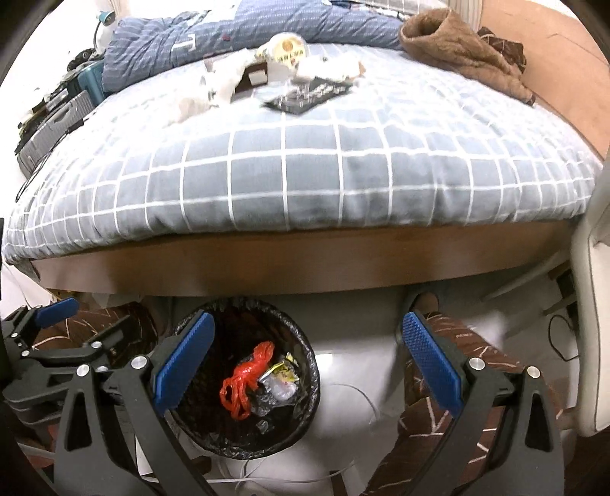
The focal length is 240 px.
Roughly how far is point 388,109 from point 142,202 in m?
0.29

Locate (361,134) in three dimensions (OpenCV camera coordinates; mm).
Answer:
(48, -107, 199)

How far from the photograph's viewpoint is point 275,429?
0.985ft

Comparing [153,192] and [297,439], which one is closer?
[153,192]

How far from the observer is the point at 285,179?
19.2 centimetres

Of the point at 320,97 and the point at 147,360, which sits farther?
the point at 320,97

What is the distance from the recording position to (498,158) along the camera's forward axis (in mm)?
194

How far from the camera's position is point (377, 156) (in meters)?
0.19

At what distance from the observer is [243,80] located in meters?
0.28

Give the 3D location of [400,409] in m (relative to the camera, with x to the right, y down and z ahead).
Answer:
(0.231, 0.415, 0.469)

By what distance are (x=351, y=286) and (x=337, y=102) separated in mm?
273

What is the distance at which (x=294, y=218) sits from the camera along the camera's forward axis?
206mm

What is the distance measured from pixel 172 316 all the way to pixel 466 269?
2.478ft

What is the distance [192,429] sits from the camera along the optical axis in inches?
10.15

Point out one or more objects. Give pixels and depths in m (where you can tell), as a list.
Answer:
- black-lined trash bin [301,415]: 0.294 m
- clear wrapper [280,383]
- black packet [309,95]: 0.238 m
- grey checked bed [305,160]: 0.191 m
- round tub [283,51]: 0.287 m
- brown garment [461,49]

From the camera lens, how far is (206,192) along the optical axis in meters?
0.19

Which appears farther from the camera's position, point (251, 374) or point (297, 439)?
point (251, 374)

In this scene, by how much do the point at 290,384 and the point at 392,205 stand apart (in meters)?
0.46
